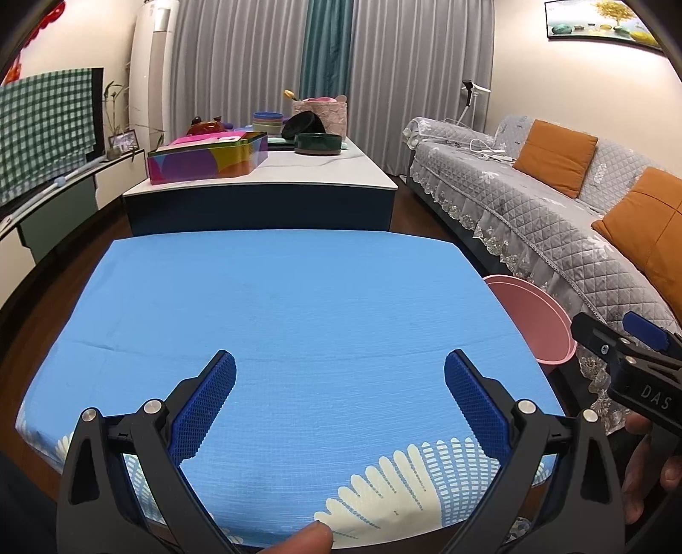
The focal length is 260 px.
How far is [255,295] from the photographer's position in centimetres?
33.8

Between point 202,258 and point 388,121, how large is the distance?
2121mm

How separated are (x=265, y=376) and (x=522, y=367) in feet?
1.009

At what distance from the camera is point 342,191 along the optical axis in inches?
18.06

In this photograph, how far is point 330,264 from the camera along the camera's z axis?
0.413 metres

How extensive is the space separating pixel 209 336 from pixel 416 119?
1886 millimetres

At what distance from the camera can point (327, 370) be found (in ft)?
0.844

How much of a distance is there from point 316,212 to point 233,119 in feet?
6.548

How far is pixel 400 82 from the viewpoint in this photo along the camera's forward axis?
1.730 meters

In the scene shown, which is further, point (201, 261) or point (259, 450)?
point (201, 261)

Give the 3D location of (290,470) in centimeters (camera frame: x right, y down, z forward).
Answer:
(-4.1, 15.5, 16.7)

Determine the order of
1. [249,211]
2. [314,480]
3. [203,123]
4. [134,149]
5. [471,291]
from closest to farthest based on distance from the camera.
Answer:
[314,480], [471,291], [249,211], [203,123], [134,149]

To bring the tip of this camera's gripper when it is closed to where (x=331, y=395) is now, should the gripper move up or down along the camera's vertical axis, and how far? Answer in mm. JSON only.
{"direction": "down", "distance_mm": 77}

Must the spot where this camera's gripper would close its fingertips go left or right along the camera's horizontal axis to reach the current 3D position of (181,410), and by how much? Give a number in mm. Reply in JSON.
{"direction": "left", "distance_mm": 50}

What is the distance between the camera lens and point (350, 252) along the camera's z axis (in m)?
0.445

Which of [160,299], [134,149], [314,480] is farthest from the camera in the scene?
[134,149]

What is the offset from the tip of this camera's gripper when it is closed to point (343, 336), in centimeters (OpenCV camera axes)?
(0.3, 3.2, 16.5)

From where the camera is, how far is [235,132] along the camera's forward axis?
519 millimetres

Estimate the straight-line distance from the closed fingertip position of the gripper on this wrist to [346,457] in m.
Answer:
0.126

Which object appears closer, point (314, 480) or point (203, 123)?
point (314, 480)

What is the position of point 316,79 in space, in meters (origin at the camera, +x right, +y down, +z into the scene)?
(-0.200, -1.590, 1.662)

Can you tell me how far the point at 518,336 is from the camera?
304 millimetres

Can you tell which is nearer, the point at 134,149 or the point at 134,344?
the point at 134,344

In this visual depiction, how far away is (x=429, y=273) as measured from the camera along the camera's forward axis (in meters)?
0.418

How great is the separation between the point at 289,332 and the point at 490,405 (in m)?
0.252

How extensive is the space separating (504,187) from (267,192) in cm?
82.1

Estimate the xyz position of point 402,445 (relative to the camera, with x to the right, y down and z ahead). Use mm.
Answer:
(53, 147, 192)
